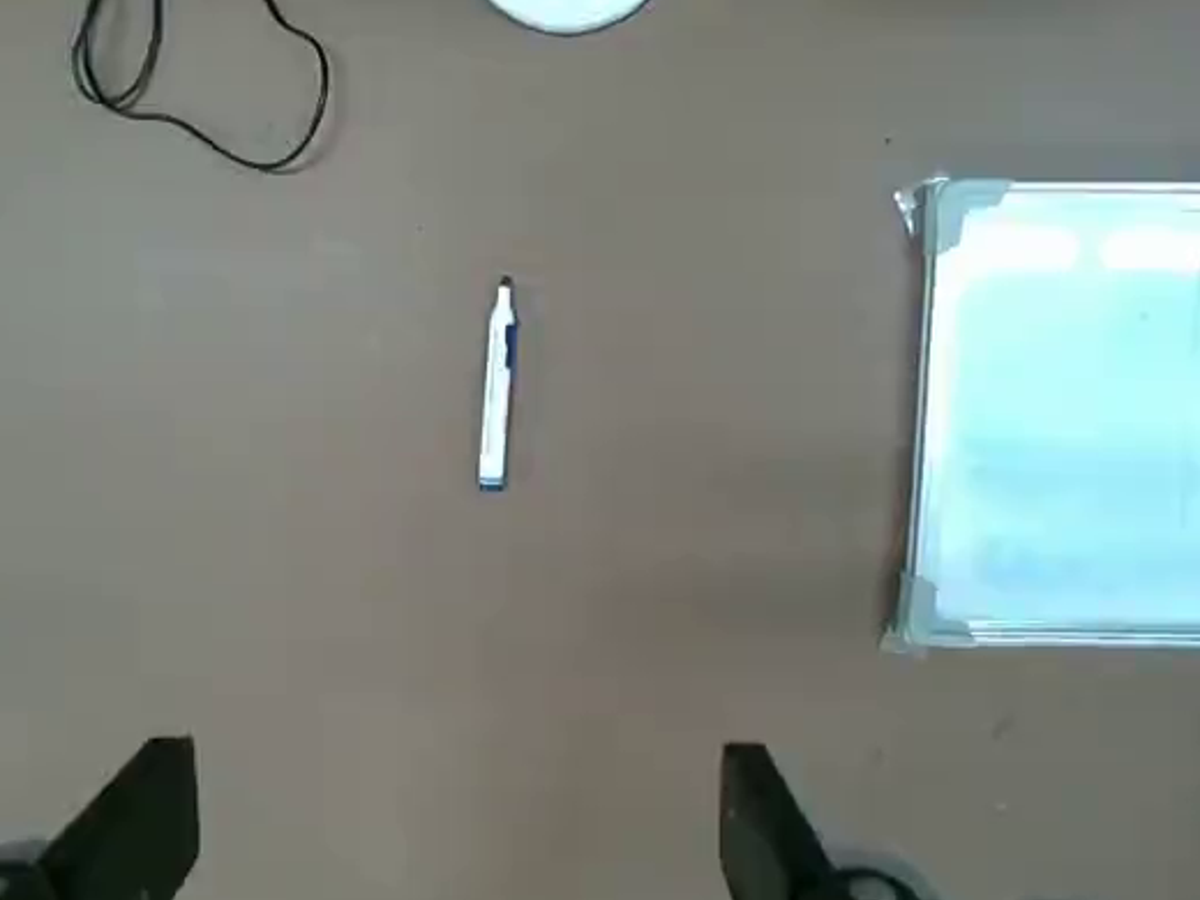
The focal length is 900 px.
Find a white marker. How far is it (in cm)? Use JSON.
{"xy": [504, 324], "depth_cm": 57.2}
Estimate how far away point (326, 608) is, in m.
0.60
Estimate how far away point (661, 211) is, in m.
0.57
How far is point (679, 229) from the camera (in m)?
0.57
